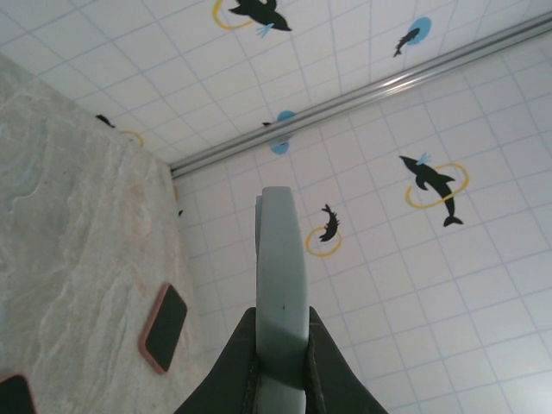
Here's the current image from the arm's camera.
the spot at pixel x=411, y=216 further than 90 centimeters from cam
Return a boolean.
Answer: false
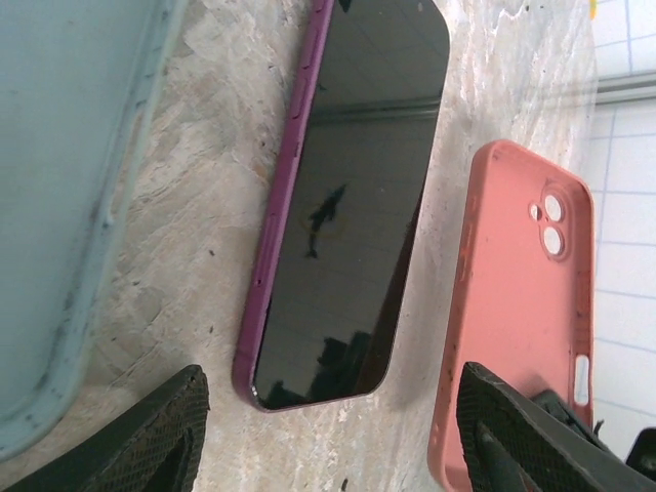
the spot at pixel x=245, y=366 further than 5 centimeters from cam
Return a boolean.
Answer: true
